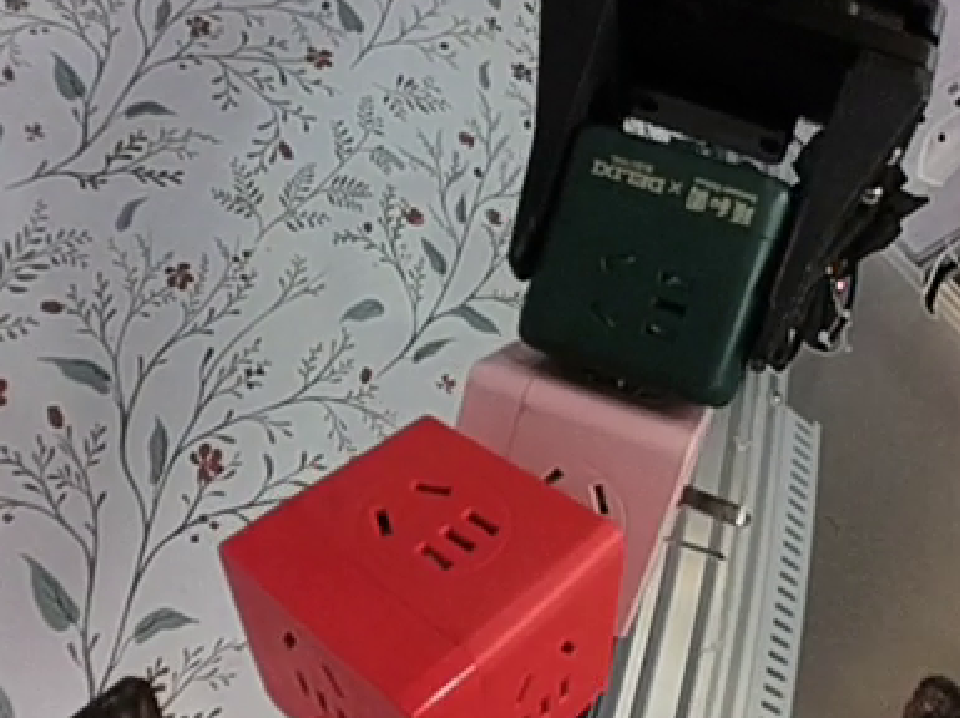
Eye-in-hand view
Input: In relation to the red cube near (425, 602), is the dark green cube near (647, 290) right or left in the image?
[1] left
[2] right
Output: 2
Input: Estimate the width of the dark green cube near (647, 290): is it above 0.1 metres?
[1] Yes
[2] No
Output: 2
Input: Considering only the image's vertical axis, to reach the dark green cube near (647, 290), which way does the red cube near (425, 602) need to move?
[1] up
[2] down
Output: 1
